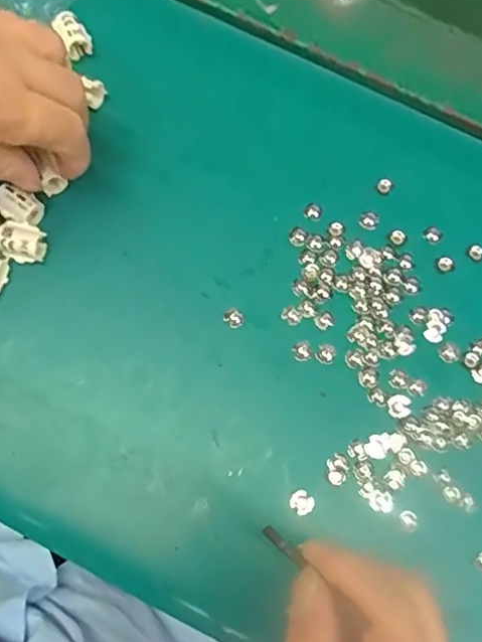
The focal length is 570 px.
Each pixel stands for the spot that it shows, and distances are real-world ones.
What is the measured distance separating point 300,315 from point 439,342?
0.07 meters

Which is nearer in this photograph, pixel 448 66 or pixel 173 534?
pixel 173 534

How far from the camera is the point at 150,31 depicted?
13.87 inches

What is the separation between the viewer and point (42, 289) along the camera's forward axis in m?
0.30

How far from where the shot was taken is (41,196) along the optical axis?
31.3 centimetres

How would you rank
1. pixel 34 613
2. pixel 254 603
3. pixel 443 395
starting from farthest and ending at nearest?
pixel 34 613, pixel 443 395, pixel 254 603

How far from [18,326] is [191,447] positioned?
0.11 metres

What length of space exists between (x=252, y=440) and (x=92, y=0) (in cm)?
27.3

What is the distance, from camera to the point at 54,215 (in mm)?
315

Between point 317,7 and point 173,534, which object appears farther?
point 317,7

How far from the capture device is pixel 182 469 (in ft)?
0.89

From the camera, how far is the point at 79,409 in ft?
0.92

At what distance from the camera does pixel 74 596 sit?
37.8cm

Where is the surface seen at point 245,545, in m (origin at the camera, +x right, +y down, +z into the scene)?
(0.002, 0.109, 0.262)

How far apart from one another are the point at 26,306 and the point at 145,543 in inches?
5.38

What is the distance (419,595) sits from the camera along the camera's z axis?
192 mm

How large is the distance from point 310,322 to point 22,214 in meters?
0.16

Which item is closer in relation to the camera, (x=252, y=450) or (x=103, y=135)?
(x=252, y=450)

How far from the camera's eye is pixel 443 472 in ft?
0.90

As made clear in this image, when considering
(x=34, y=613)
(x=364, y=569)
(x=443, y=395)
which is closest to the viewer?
(x=364, y=569)

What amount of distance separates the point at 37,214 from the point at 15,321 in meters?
0.06

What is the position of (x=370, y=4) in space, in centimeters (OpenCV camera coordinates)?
(7.6, -18.4, 35.9)

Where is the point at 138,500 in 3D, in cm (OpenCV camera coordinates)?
(-5.0, 8.7, 26.4)
